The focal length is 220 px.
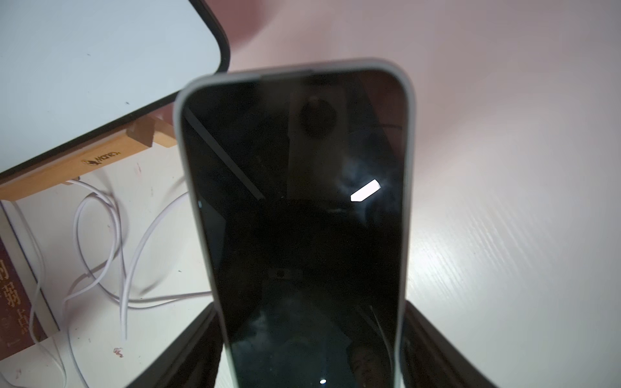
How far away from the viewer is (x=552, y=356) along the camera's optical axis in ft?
0.527

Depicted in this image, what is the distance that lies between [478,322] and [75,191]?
0.436 m

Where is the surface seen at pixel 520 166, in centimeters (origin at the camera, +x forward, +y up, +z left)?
(15.2, 1.6, -15.0)

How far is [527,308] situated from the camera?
16.1 cm

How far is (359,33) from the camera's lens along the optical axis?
168mm

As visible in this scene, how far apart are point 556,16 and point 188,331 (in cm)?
25.6

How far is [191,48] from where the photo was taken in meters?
0.124

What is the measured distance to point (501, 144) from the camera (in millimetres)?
154

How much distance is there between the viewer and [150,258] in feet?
0.811

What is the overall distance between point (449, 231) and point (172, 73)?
22.0 cm

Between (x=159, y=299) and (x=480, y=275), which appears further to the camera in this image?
(x=159, y=299)

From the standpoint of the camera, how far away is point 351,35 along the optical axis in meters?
0.169

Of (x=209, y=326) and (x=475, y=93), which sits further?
(x=475, y=93)

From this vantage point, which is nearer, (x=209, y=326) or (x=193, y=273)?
(x=209, y=326)

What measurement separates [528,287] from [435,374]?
0.162 metres

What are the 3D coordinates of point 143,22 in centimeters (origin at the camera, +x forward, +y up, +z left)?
(11.1, 8.0, 8.3)

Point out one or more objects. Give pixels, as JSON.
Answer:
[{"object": "phone", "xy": [296, 201]}]

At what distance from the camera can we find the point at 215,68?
0.445 ft
